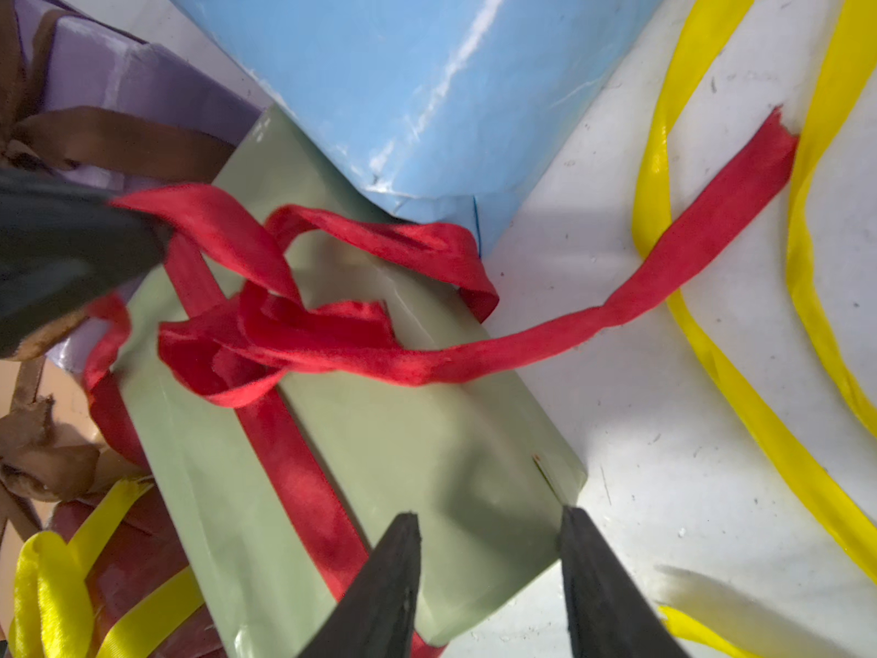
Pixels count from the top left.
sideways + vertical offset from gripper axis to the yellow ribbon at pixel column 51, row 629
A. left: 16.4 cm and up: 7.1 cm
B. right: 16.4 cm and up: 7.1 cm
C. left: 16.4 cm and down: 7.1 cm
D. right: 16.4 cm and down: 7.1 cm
C

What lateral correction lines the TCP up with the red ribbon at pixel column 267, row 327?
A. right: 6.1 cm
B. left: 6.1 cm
B

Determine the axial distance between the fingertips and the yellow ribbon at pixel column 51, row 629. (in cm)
1.2 cm.

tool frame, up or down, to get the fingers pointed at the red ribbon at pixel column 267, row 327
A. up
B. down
A

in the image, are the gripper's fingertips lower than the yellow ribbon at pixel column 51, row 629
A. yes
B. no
B

